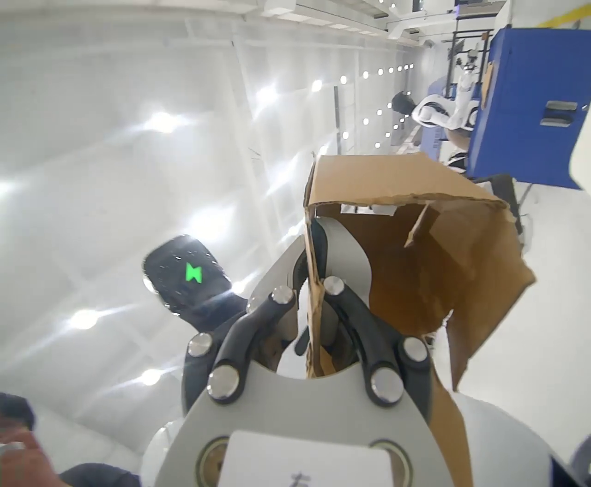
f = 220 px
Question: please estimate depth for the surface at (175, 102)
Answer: It's roughly 350.0 cm from the lens.

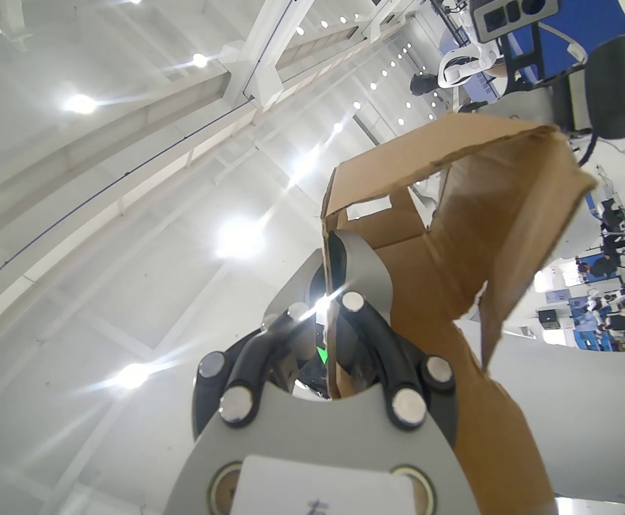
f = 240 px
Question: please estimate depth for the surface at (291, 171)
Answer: It's roughly 502.5 cm from the lens.

